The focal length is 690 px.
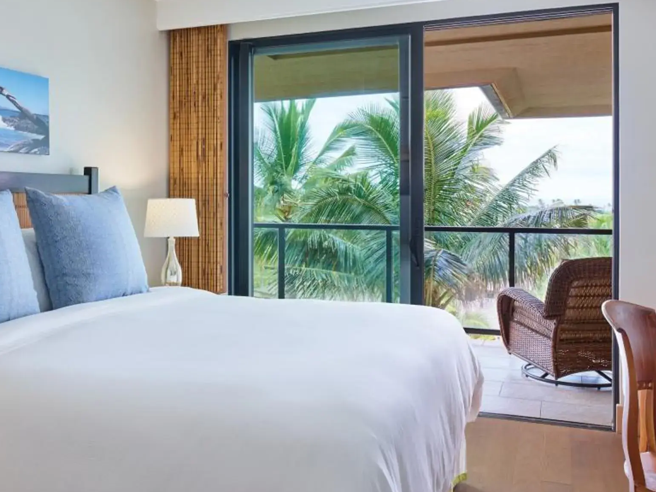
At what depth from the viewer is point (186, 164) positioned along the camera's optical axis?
4601mm

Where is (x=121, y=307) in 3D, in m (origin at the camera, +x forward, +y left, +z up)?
(2.77, 0.85, -0.25)

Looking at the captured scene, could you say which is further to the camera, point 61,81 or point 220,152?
point 220,152

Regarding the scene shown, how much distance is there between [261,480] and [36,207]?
1804 millimetres

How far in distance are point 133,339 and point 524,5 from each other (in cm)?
303

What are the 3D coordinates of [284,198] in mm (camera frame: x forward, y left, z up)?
(4636, 300, 326)

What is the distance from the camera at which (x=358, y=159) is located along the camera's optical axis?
14.5 feet

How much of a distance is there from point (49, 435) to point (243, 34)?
347cm

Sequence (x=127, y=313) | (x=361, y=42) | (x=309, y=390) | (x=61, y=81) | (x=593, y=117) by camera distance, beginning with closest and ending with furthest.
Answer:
(x=309, y=390) → (x=127, y=313) → (x=61, y=81) → (x=361, y=42) → (x=593, y=117)

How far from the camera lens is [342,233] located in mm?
4541

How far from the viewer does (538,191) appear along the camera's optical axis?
6316 millimetres

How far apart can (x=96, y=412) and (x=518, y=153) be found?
5.36 m

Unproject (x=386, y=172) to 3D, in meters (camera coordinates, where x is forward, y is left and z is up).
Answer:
(4.38, -0.36, 0.47)

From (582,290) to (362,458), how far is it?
336 centimetres

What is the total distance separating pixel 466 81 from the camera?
635 cm

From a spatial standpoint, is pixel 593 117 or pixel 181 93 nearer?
pixel 181 93

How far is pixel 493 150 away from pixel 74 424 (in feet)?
17.6

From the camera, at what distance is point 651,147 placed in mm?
3851

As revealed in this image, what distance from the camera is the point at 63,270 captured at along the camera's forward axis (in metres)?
2.76

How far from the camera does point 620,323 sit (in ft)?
7.16

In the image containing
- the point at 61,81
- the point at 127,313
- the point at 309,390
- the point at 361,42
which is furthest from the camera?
the point at 361,42

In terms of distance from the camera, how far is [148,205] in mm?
4129

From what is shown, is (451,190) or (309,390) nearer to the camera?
(309,390)
